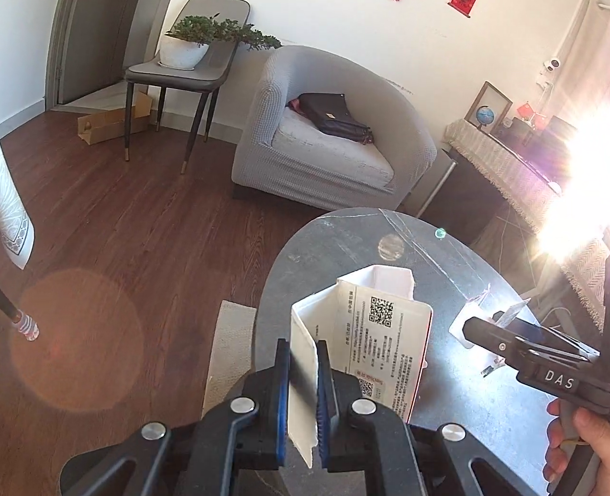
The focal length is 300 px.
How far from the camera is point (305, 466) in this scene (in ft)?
0.43

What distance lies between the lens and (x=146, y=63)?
3.189ft

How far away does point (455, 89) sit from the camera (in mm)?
1340

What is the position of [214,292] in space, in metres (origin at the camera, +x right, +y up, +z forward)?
(-0.263, -0.127, 0.816)

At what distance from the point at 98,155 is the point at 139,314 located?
91.8 centimetres

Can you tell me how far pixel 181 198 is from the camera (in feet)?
3.50

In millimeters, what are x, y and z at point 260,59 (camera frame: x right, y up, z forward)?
(-216, 955, 1248)

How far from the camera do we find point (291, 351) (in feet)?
0.37

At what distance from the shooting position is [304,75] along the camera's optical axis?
1.18 meters

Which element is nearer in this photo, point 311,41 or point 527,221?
point 527,221

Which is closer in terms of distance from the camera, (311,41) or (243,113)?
(311,41)

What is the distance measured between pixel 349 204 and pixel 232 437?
44.23 inches

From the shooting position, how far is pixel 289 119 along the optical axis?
1066 millimetres

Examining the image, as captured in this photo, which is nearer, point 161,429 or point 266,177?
point 161,429

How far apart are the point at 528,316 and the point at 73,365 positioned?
941 mm

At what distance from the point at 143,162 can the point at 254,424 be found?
1.38 metres

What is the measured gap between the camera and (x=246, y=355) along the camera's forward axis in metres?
0.71

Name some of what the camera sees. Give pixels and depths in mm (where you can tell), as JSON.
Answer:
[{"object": "round grey marble table", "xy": [471, 426]}, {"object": "torn white SanDisk card package", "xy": [352, 340], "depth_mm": 128}]
